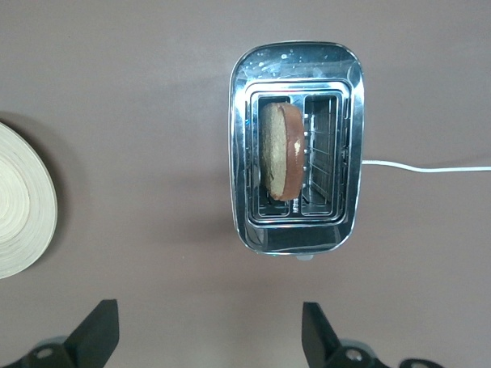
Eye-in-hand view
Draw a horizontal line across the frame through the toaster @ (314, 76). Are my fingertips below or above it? Below
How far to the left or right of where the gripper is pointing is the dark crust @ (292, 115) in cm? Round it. Right: 7 cm
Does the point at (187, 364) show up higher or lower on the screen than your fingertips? Lower
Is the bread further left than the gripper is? No
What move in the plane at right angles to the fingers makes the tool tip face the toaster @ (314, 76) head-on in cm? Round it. Right: 10 cm, up: 17 cm
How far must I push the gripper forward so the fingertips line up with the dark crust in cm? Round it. Around 16 cm
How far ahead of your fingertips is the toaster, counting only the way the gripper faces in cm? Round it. Around 19 cm
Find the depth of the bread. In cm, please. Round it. Around 32 cm
